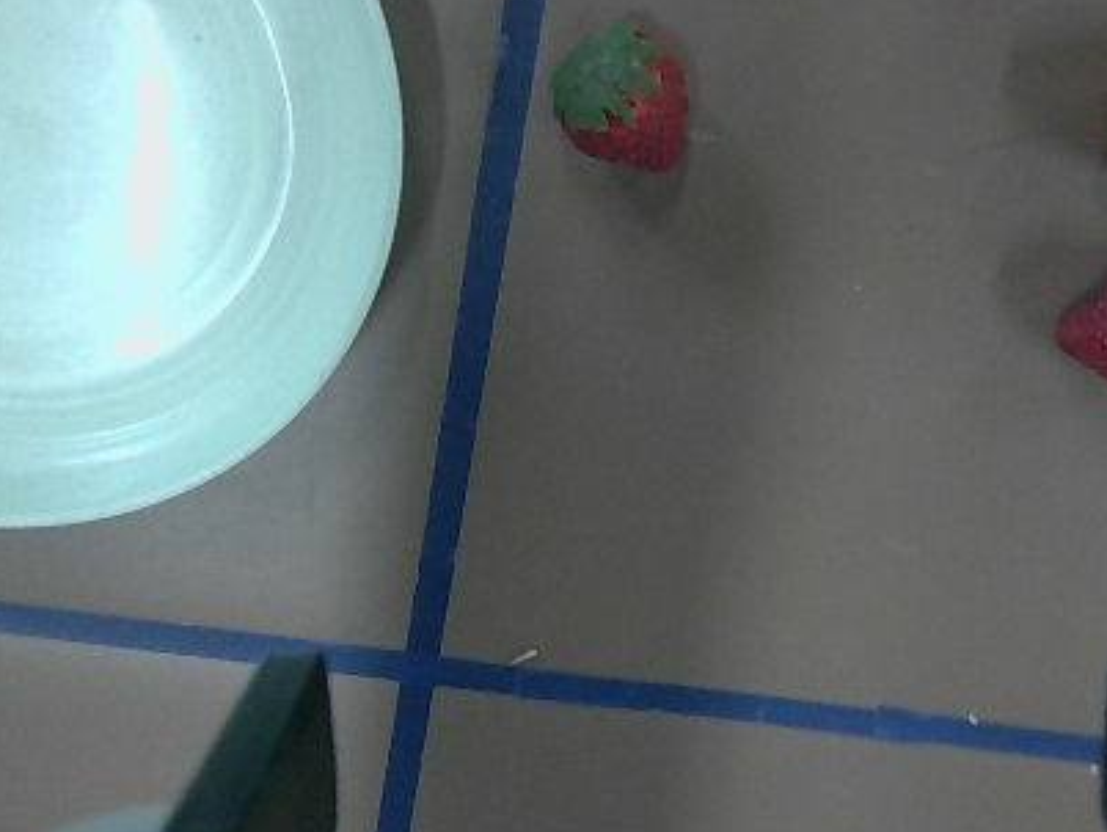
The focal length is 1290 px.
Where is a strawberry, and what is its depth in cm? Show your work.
Location: (620, 84)
Endpoints: (620, 23), (620, 161)
Span in pixels = 161 − 23 = 138 px
Physical span ≈ 3.2 cm
Distance = focal length × physical span ÷ span in pixels = 1290 × 3.2 ÷ 138 = 29.9 cm
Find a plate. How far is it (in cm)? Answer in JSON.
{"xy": [59, 84], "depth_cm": 30.8}
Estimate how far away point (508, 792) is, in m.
0.387
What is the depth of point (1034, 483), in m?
0.365
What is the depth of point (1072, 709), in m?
0.390
